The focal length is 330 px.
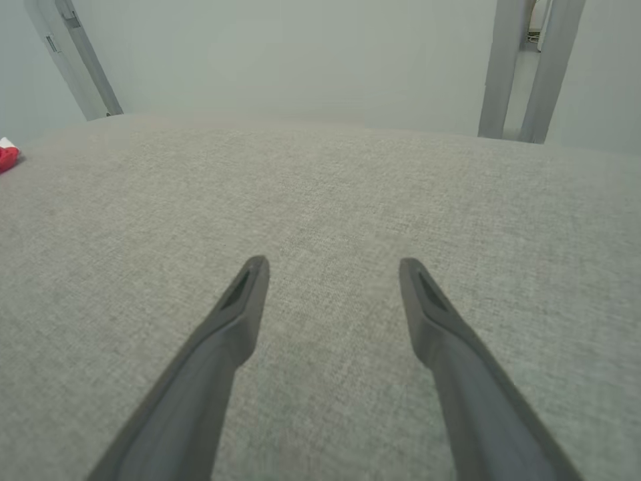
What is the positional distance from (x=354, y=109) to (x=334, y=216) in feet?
1.58

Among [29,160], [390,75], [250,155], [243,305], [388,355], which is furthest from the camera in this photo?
[390,75]

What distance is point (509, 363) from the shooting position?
102 mm

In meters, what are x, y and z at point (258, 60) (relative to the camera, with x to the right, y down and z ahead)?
(-0.120, -0.347, 0.630)

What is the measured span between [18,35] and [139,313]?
92.5 cm

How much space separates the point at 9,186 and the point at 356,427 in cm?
35.8

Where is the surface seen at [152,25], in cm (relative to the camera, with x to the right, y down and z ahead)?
(-36.5, -46.9, 70.2)

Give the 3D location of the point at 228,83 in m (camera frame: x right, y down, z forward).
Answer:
(-0.197, -0.334, 0.698)

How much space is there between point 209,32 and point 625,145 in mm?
725

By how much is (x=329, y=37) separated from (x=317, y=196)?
0.47 meters

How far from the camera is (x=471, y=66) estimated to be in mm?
471

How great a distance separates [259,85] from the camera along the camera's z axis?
0.66 metres

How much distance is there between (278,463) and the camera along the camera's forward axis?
90 millimetres

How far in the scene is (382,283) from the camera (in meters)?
0.13

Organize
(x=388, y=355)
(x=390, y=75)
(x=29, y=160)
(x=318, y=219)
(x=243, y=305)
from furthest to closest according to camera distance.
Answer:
(x=390, y=75) → (x=29, y=160) → (x=318, y=219) → (x=388, y=355) → (x=243, y=305)

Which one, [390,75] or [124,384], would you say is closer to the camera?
[124,384]

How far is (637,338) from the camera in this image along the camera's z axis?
0.334ft

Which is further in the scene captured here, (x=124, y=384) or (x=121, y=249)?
(x=121, y=249)

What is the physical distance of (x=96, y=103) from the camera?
0.86 meters

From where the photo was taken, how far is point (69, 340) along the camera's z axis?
0.442 ft

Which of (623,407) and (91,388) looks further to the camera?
(91,388)

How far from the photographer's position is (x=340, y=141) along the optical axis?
0.26 meters
